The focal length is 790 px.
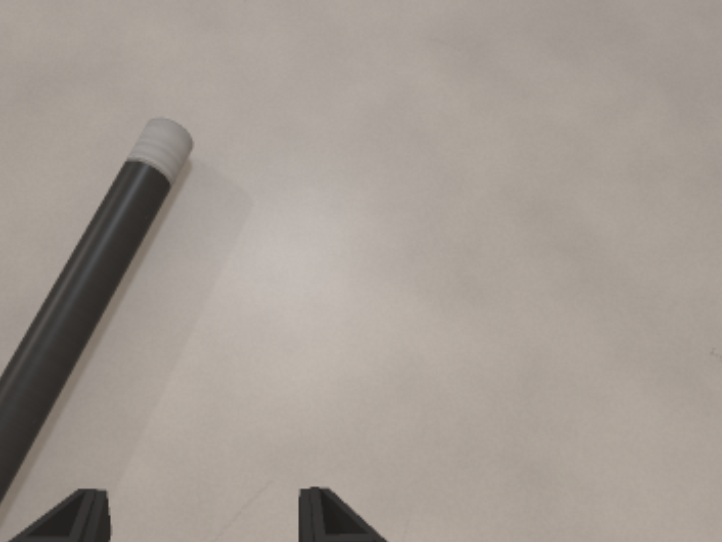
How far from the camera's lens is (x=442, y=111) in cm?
22.2

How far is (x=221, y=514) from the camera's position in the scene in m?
0.167

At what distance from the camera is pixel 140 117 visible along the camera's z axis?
0.686 feet

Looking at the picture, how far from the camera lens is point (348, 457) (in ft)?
0.580

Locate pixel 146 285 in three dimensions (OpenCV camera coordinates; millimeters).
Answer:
(-52, 4, 188)

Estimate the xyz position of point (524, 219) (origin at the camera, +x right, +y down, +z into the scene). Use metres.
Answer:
(0.042, -0.013, 0.210)

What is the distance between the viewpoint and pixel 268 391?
0.181 m

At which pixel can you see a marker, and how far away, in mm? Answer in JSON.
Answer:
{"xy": [29, 383], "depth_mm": 161}

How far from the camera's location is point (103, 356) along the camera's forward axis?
7.05 inches

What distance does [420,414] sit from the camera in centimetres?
18.3

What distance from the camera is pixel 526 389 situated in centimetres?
18.9
